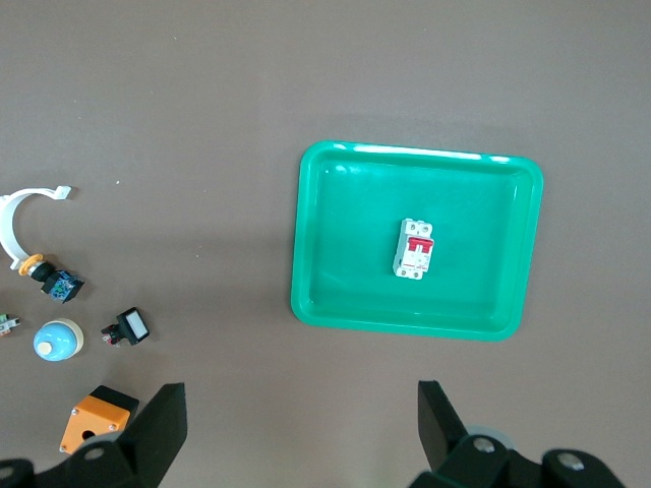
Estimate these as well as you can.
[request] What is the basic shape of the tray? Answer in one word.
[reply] Rectangular
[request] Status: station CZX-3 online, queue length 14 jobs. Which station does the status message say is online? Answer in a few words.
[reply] Station CZX-3
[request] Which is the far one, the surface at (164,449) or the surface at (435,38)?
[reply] the surface at (435,38)
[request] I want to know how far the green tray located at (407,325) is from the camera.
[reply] 567 mm
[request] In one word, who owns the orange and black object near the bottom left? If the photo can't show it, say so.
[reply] Unknown
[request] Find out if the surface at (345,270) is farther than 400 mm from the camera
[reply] yes
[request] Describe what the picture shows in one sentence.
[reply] A white circuit breaker with a red switch sits in a green tray on a gray surface, with several small parts scattered to the left and black gripper fingers at the bottom edge.
